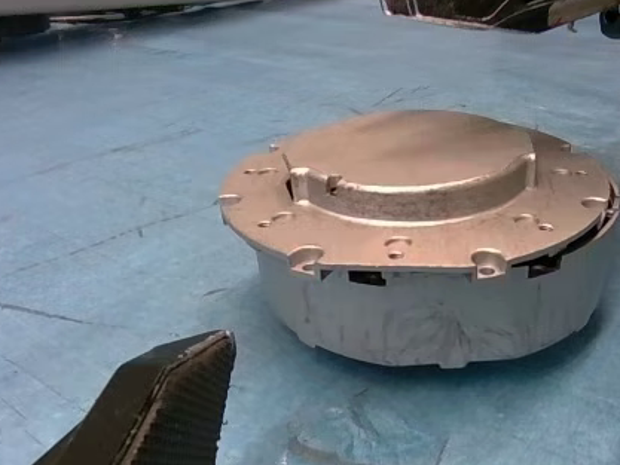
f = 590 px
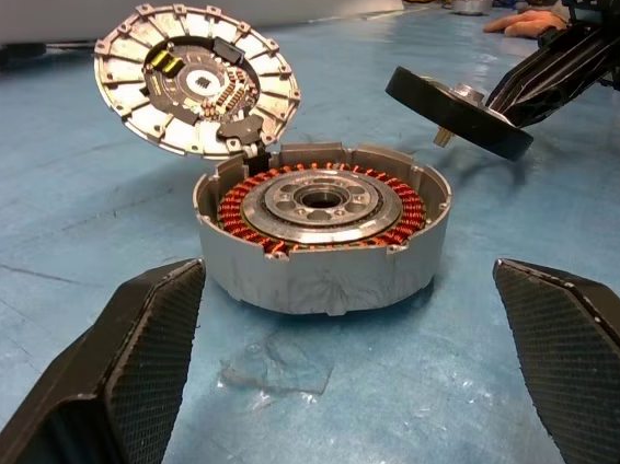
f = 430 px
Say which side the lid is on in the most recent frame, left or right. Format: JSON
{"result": "left"}
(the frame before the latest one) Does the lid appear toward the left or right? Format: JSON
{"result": "right"}
